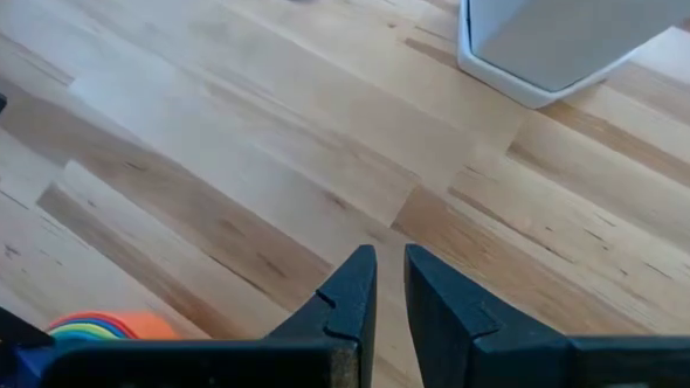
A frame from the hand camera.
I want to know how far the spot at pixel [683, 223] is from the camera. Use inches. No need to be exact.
10 in

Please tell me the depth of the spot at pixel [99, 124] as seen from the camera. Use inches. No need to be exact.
13 in

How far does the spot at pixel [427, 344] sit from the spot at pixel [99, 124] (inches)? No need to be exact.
13 in

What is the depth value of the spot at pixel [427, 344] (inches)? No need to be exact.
3 in

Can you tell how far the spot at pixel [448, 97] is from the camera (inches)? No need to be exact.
12 in

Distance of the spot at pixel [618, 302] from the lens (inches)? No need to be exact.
10 in

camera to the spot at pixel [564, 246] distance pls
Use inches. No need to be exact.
10 in

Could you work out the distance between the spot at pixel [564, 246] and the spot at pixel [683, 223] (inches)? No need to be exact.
3 in

